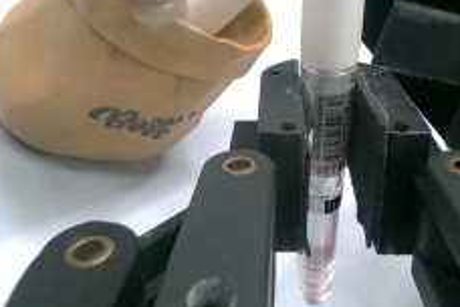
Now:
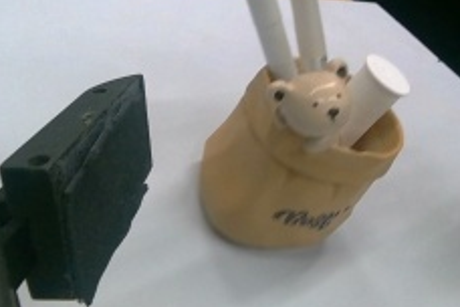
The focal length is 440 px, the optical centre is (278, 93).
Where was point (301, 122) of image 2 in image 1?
out of view
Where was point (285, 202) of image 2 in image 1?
[107, 96]
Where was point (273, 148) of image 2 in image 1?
[92, 14]
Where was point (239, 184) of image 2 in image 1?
[41, 66]
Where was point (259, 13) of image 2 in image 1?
out of view
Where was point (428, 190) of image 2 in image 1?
hidden
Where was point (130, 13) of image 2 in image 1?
out of view
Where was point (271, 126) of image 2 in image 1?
out of view
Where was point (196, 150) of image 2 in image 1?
out of view
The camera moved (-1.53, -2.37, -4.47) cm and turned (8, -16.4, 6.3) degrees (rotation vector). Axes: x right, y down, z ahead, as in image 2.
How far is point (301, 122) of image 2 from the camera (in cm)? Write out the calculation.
Same point in image 1: out of view, so can't triangulate
Depth by eye ~ 16.8 cm
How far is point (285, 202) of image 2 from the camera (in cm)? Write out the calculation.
Same point in image 1: (107, 96)
Lens distortion: small
With the camera's turn undone = (107, 96) rotated by (-8, 16.4, -6.3) degrees = (244, 167)
Parallax in x = 244 - 285 = -41 px
Pixels from centre = 244 - 278 = -34 px
Depth = (focal length * move right - pixels from centre * move ahead) / parallax = (440 * (-1.53) - (-34) * (-4.47)) / (-41) = (-673.2 - 151.98) / (-41) = -825.18 / (-41) = 20.1 cm
